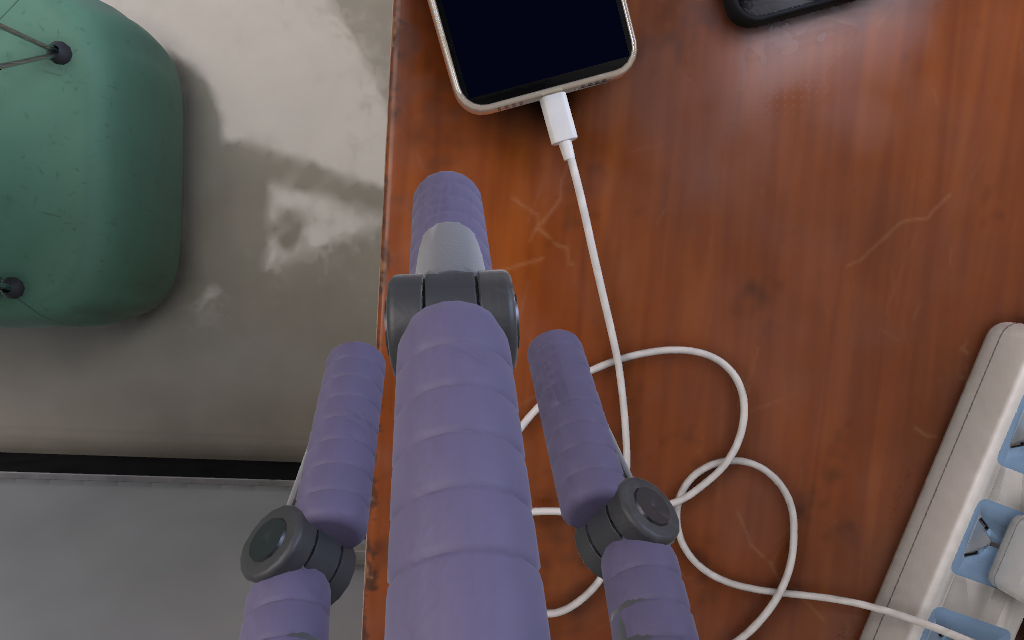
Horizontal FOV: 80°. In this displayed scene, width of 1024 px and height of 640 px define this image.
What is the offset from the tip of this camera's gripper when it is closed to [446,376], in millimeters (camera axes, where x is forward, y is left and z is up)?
(-69, -5, -1)

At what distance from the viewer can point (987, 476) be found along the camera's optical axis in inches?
10.49

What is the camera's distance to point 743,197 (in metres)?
0.273

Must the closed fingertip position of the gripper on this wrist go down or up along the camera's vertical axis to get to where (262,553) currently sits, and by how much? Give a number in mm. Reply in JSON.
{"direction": "down", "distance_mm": 35}

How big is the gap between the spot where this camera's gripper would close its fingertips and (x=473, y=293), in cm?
5.8

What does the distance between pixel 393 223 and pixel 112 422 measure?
3.097ft

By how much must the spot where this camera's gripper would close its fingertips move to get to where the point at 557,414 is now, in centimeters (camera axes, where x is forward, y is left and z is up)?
(-0.4, -2.2, -1.5)

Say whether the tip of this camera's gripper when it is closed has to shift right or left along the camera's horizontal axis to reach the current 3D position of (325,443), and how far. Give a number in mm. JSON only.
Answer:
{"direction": "left", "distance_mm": 24}

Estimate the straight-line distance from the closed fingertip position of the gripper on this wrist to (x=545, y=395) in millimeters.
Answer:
23

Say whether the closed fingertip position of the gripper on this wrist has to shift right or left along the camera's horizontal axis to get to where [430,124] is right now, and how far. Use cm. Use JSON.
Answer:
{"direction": "left", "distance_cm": 2.2}

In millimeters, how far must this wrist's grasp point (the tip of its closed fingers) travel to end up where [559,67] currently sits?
151

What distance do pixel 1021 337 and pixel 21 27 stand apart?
1.003 meters

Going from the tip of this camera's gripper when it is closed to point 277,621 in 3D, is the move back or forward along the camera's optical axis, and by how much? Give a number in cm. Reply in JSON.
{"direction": "back", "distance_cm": 3.7}

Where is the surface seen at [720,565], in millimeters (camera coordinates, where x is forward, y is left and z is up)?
(287, -98, -116)

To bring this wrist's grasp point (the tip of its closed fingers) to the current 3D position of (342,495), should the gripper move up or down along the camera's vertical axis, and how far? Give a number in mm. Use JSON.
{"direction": "down", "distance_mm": 27}

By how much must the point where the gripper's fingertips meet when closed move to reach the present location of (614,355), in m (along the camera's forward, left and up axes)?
(0.133, -0.057, -0.011)

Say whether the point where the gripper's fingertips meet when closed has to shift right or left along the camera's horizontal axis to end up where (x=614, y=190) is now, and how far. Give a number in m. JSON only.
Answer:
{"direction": "right", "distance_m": 0.057}

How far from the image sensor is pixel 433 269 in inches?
3.34

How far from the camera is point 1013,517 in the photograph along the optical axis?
0.882 ft
